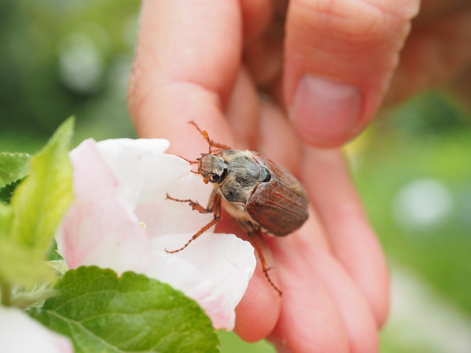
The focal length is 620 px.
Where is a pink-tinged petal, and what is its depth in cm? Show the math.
Location: (100, 219)
Endpoints: (78, 146), (118, 273)
Span in pixels = √((118 − 78)² + (273 − 146)²) = 133 px
Physical span ≈ 2.4 cm
Depth = focal length × physical span / span in pixels = 620 × 2.4 / 133 = 11.2 cm
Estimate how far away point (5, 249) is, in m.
0.097
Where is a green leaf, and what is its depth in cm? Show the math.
Location: (45, 193)
Endpoints: (28, 245), (68, 118)
Span in pixels = √((68 − 28)² + (245 − 118)²) = 133 px
Physical span ≈ 2.2 cm
Depth = focal length × physical span / span in pixels = 620 × 2.2 / 133 = 10.3 cm
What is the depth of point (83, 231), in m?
0.114
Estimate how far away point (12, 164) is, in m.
0.125
